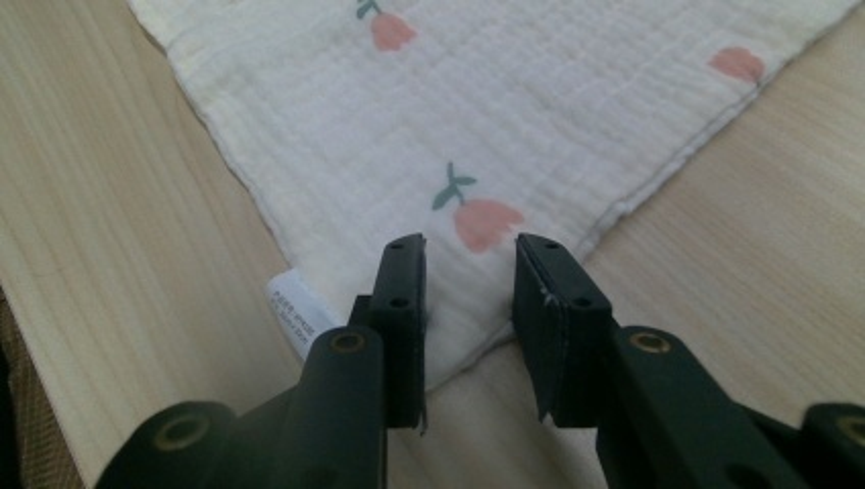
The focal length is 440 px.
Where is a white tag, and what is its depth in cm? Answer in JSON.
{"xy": [304, 316], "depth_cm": 11.3}
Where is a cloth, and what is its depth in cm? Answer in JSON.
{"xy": [464, 121], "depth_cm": 13.5}
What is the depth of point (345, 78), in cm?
14.3
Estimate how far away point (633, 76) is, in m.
0.138
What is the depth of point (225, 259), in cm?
12.1
